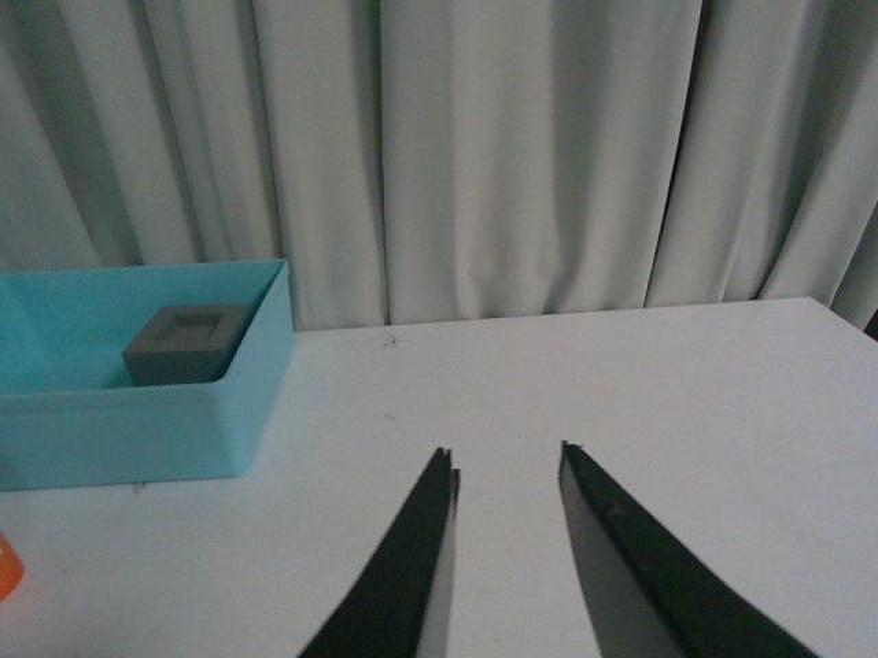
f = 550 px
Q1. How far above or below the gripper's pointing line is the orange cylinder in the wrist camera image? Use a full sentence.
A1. The TCP, moving up or down in the tool frame to center on the orange cylinder, needs to go 0.249 m down.

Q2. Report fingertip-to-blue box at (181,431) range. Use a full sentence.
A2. The distance from the fingertips to the blue box at (181,431) is 0.392 m.

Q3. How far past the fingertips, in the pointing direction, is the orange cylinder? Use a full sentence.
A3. In the gripper's forward direction, the gap from the tips to the orange cylinder measures 0.166 m.

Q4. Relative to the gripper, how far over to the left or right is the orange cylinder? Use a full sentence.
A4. With respect to the gripper tips, the lateral displacement of the orange cylinder is 0.302 m left.

